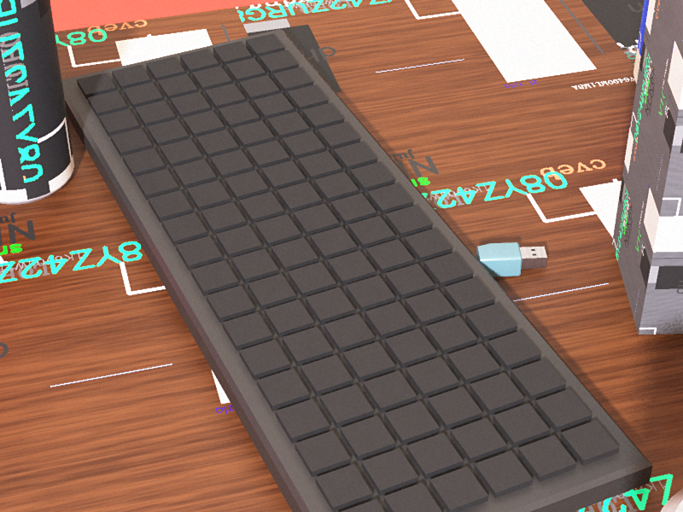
What's the camera's distance to the plug @ (x=510, y=258)? Reply in plain English.
The plug @ (x=510, y=258) appears at a camera distance of 25.1 in.
Say the depth of the keyboard @ (x=339, y=295). Reply in plain English.
In this image, the depth of the keyboard @ (x=339, y=295) is roughly 24.0 in.
Tell me the distance between the camera and point (x=245, y=89). Reply in plain English.
Point (x=245, y=89) is at a depth of 28.9 in.
